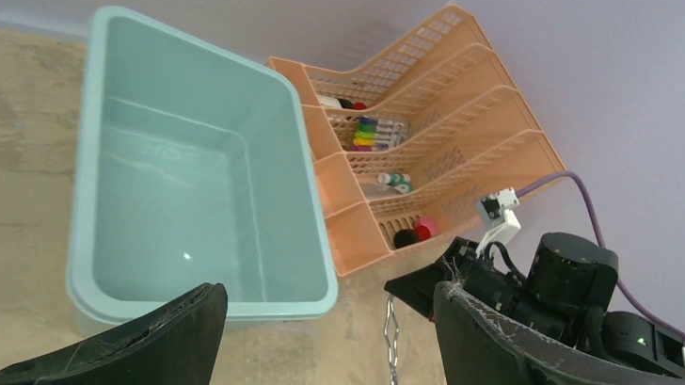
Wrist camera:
- sideways offset of the bin @ (86, 181) from fingertips (mm; use signs: + is right): -172
- tool tip to the bin @ (86, 181) along axis (mm): 125
